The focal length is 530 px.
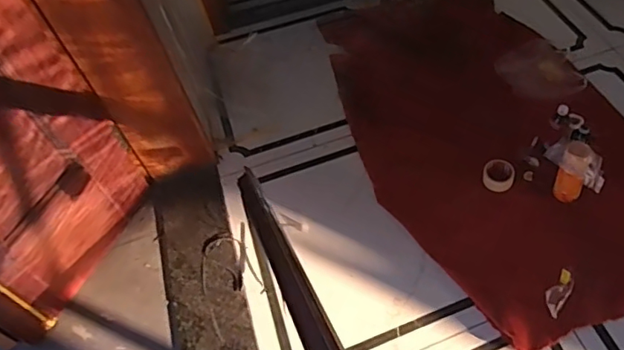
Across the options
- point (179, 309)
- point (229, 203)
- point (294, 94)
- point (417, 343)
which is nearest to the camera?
point (417, 343)

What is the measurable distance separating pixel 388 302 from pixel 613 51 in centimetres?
134.1

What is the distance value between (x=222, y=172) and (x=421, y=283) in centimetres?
78.5

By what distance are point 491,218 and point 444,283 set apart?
26.0 centimetres

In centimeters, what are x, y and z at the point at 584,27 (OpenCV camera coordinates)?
(113.5, -61.6, 204.2)

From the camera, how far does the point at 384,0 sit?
2368 mm

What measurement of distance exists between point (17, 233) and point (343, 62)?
1229mm

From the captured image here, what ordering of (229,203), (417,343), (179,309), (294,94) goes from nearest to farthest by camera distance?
(417,343)
(179,309)
(229,203)
(294,94)

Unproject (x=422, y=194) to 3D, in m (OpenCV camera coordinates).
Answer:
(0.360, 0.062, 1.688)

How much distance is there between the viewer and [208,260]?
66.79 inches

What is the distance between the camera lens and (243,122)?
2.01 metres

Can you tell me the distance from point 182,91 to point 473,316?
3.640 ft

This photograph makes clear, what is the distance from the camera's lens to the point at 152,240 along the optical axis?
68.98 inches

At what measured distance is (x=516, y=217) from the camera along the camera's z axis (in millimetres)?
1581

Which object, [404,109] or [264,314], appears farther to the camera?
[404,109]

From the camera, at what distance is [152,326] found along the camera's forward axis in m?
1.58

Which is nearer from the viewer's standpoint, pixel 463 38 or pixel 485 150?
pixel 485 150

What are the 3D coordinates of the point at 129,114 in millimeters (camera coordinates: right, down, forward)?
(-524, -184, 1682)

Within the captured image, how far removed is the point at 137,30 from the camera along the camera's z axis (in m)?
1.53

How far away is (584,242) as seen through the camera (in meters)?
1.46

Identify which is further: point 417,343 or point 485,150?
point 485,150

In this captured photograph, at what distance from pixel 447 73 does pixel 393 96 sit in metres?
0.25

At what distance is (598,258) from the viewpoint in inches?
55.77
